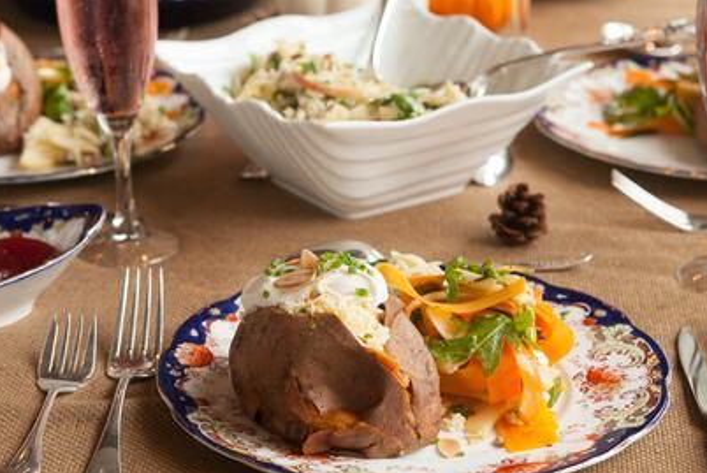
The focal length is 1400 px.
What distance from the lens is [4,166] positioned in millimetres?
1482

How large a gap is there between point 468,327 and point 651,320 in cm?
23

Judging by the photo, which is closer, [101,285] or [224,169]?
[101,285]

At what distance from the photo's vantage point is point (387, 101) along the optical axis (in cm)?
136

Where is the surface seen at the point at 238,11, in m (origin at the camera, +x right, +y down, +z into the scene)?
(-0.17, -0.33, 2.09)

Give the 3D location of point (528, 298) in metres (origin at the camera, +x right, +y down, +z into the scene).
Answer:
(0.12, 0.04, 0.99)

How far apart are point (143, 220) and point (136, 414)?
42 centimetres

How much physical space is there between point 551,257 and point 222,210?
342 millimetres

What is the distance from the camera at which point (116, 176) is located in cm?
133

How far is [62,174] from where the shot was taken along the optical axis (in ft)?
4.73

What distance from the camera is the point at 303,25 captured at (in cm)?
160

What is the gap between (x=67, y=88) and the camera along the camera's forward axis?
159cm

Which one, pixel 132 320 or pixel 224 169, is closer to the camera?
pixel 132 320

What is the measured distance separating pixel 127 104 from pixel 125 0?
96mm

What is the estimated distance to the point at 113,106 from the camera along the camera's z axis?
1.30m

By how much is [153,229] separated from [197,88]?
5.7 inches

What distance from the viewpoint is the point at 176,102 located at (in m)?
1.63

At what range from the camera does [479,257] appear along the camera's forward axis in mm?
1276

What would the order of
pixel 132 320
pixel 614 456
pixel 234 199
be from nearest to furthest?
pixel 614 456 < pixel 132 320 < pixel 234 199

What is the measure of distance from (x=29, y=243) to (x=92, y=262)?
0.10 meters

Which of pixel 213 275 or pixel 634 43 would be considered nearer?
pixel 213 275

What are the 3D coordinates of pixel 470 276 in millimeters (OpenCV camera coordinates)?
(84, 29, 1013)

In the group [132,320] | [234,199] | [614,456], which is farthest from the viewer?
[234,199]
